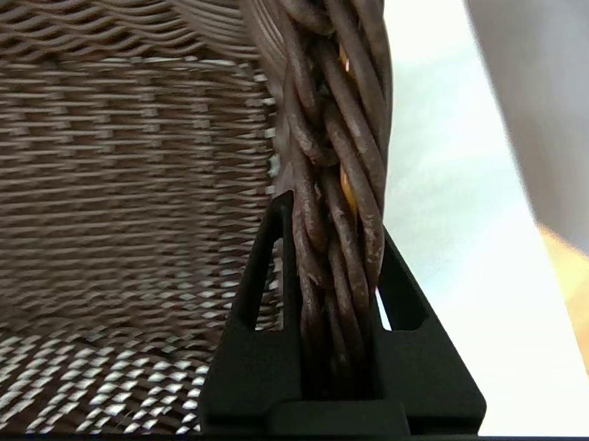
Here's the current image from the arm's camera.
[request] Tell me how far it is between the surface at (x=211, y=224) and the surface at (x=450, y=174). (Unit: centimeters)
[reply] approximately 13.9 centimeters
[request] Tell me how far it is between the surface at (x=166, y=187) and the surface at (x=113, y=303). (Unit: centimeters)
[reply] approximately 8.7 centimeters
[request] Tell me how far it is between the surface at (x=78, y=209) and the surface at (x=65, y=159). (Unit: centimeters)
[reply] approximately 3.1 centimeters
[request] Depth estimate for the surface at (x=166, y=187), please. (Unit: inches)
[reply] approximately 9.1 inches
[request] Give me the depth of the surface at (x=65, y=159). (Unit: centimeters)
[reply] approximately 22.8 centimeters
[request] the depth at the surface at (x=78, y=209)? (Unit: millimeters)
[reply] approximately 236 millimeters
